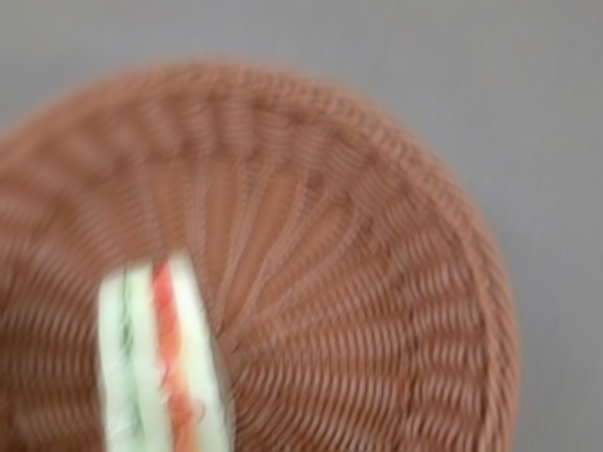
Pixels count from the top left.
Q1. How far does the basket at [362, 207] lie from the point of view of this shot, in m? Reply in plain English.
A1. Maybe 0.370 m.

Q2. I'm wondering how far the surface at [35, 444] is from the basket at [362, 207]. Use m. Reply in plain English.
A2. The distance is about 0.214 m.

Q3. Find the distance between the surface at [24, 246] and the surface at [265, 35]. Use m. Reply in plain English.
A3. 0.168 m or so.

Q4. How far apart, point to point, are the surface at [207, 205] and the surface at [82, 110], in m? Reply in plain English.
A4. approx 0.082 m

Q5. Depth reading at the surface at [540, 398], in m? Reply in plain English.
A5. It's roughly 0.398 m from the lens.

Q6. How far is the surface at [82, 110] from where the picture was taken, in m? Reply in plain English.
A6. Looks like 0.309 m.

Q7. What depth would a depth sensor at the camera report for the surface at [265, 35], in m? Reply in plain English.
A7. 0.378 m or so.

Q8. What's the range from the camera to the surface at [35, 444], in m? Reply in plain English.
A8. Its depth is about 0.351 m.

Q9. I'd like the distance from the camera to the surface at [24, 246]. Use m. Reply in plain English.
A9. Close to 0.345 m.

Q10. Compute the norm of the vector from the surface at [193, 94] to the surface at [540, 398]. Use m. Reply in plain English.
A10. The distance is about 0.252 m.

